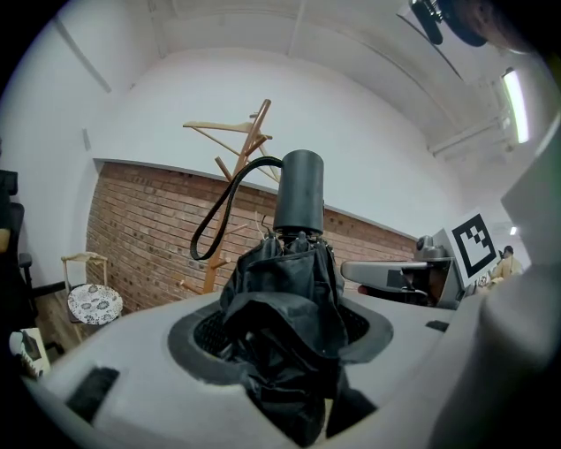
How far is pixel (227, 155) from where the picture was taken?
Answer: 72.3 centimeters
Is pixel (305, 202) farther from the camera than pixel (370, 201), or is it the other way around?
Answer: pixel (370, 201)
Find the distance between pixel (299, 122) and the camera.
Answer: 81.7 centimeters
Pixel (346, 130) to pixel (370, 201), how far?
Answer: 60.9 centimeters
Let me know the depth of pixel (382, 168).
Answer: 90.6 centimeters
